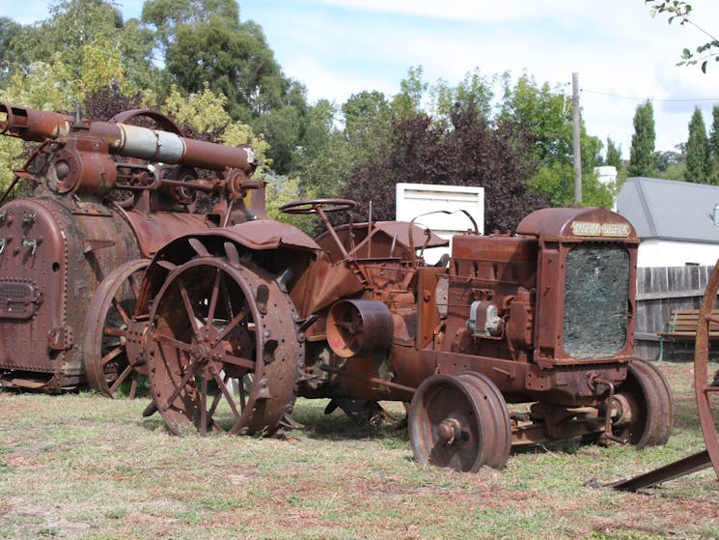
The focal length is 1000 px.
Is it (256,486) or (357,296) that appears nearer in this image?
(256,486)

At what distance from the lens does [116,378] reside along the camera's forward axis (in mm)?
10164

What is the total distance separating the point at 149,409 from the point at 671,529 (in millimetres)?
4459

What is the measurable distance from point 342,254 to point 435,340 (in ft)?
5.78

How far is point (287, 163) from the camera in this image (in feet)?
136

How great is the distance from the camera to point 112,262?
10.4m

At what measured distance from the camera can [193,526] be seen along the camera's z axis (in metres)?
4.61

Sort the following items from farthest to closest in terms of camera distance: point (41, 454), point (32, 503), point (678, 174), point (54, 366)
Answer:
point (678, 174) → point (54, 366) → point (41, 454) → point (32, 503)

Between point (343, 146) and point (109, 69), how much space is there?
12.7 meters

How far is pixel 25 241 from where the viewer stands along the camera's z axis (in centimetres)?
1016

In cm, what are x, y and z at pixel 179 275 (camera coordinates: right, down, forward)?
(-133, 4, 738)

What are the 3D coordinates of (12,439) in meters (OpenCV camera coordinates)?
(-2.50, 1.22, 7.20)

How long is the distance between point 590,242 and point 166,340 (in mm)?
3258

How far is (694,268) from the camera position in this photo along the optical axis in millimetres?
17766

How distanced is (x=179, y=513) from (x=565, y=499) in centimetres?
195

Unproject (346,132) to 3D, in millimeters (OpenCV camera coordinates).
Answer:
(-522, -5706, 41688)

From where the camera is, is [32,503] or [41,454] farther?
[41,454]

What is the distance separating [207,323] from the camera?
727 cm

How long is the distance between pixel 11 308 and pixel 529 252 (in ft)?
20.0

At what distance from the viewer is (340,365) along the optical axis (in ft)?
24.1

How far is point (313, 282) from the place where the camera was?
7293 millimetres

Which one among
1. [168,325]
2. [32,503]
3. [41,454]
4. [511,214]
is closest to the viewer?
[32,503]

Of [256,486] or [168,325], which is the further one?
[168,325]
